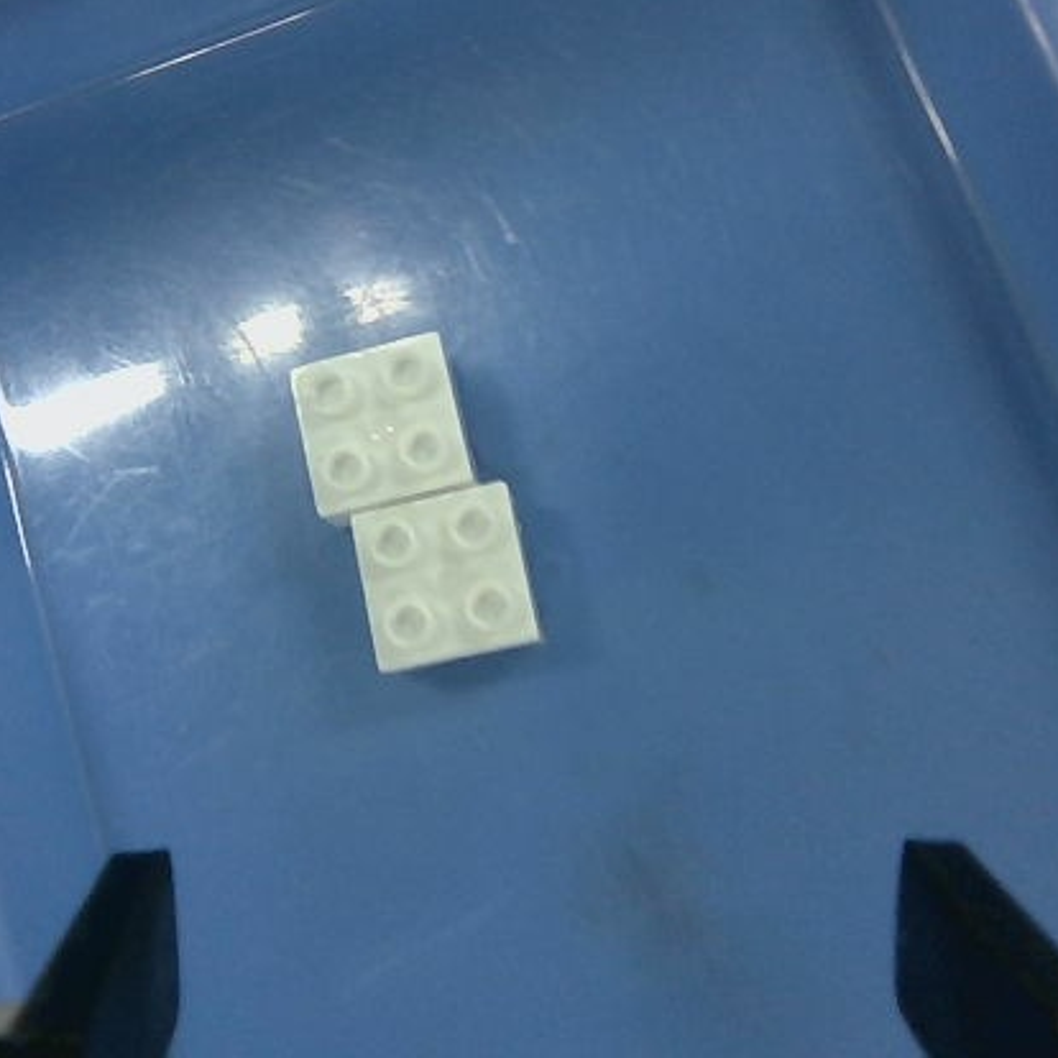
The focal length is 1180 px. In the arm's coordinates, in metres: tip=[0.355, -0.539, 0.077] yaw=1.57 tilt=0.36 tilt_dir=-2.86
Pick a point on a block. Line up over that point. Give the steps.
Block: pixel (440, 558)
Going straight down, the gripper lands at: (547, 835)
Error right in the image ≈ -0.018 m
Error up in the image ≈ 0.053 m
Image right, in the arm's axes = (cos(yaw), sin(yaw)) = (cos(1.57), sin(1.57)) = (0.001, 1.000)
Image up, in the arm's axes = (-sin(yaw), cos(yaw)) = (-1.000, 0.001)
Move = error right × image right + error up × image up = -0.018 × (0.001, 1.000) + 0.053 × (-1.000, 0.001) = (-0.053, -0.018) m
Target = tip + move = (0.355, -0.539) + (-0.053, -0.018) = (0.302, -0.557) m
Length of the move = √((-0.053)² + (-0.018)²) = 0.056 m
Already lined up (within 0.02 m)? 0.056 ≥ 0.02, so no
